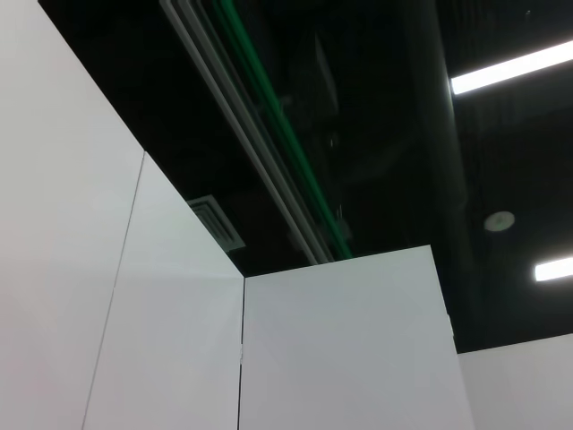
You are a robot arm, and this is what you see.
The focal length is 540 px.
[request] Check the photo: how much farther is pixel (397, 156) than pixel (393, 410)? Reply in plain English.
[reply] About 7.6 ft further away.
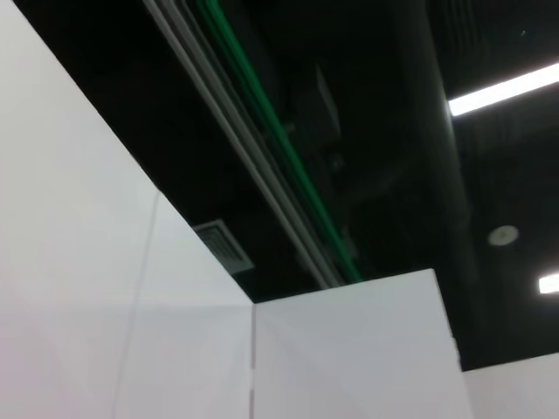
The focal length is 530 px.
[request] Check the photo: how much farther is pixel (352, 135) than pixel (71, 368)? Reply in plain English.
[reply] About 7.8 ft further away.
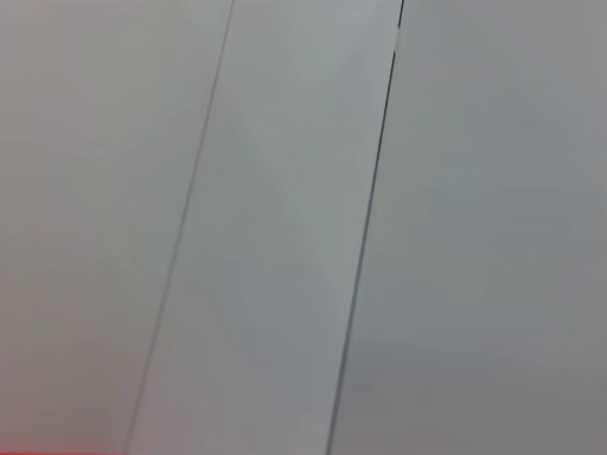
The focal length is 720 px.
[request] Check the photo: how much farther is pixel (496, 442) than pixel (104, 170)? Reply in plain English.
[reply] About 1.0 ft further away.
